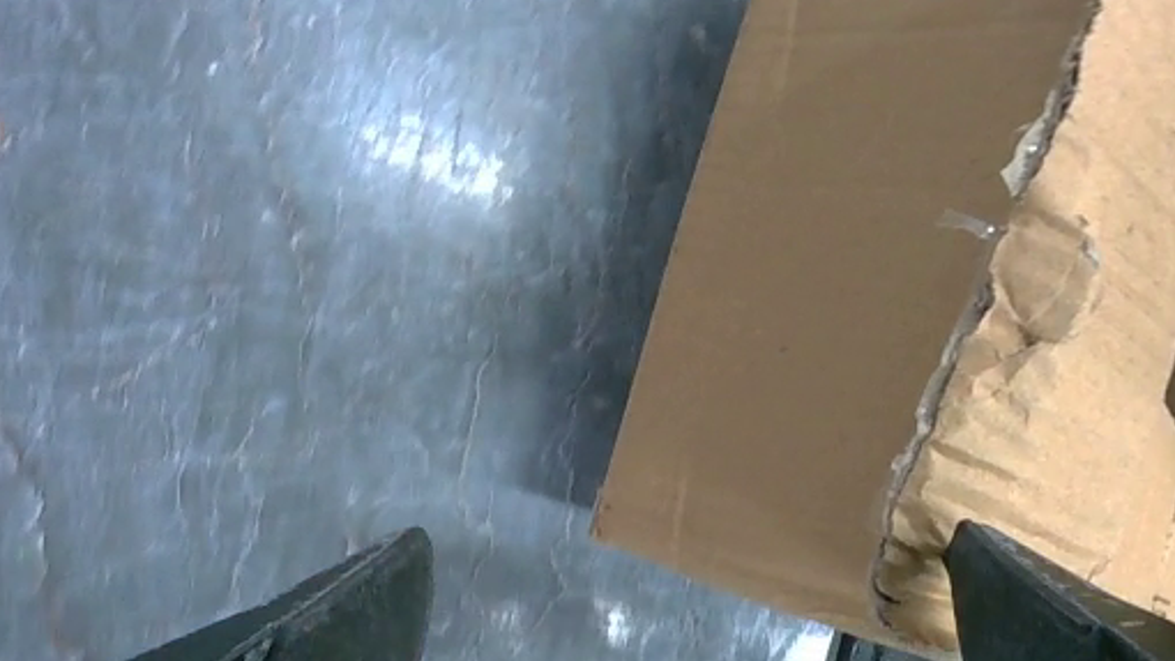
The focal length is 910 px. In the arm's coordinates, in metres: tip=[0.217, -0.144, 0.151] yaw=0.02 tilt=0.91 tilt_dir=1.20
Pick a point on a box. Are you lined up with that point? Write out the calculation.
Box: pixel (925, 325)
Spot straight below the gripper: (487, 475)
Error right in the image ~ 0.044 m
Error up in the image ~ 0.038 m
Image right, in the arm's axes = (cos(yaw), sin(yaw)) = (cos(0.02), sin(0.02)) = (1.000, 0.020)
Image up, in the arm's axes = (-sin(yaw), cos(yaw)) = (-0.020, 1.000)
Move = error right * image right + error up * image up = 0.044 * (1.000, 0.020) + 0.038 * (-0.020, 1.000) = (0.043, 0.039) m
New position = tip + move = (0.217, -0.144) + (0.043, 0.039) = (0.260, -0.105) m
Length of the move = sqrt(0.043**2 + 0.039**2) = 0.058 m
Lined up (within 0.02 m)? 0.058 >= 0.02, so no
